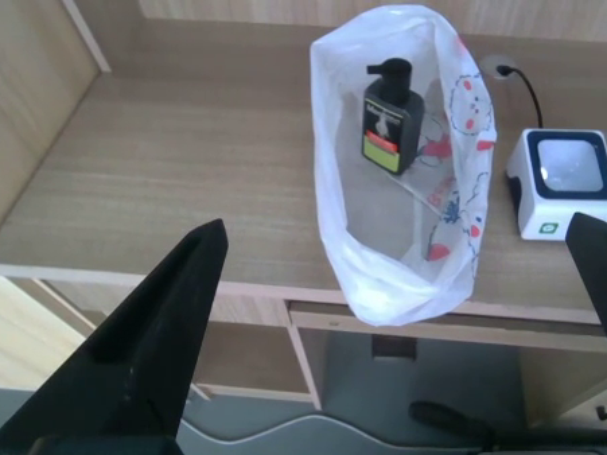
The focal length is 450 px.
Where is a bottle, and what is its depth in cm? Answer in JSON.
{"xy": [390, 102], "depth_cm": 44.8}
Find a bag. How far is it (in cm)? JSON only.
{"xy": [400, 222], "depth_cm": 48.5}
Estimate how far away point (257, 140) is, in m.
0.553
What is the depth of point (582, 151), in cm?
46.6
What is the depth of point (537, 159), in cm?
46.1
